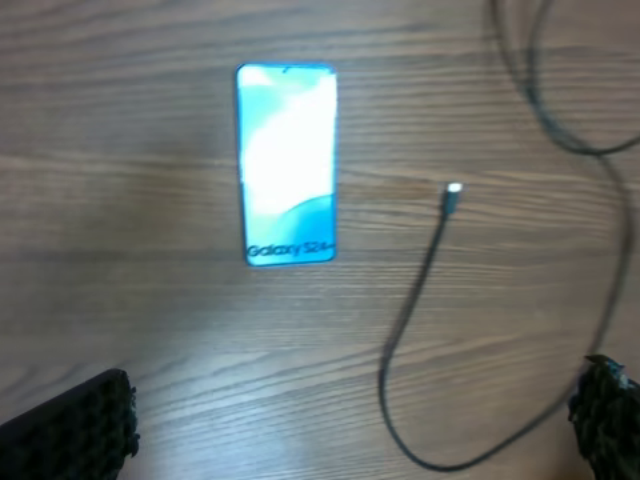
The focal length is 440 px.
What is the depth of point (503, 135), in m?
0.397
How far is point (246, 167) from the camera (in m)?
0.338
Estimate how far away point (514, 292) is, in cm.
43.3
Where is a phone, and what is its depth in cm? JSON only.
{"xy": [286, 92], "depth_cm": 33.5}
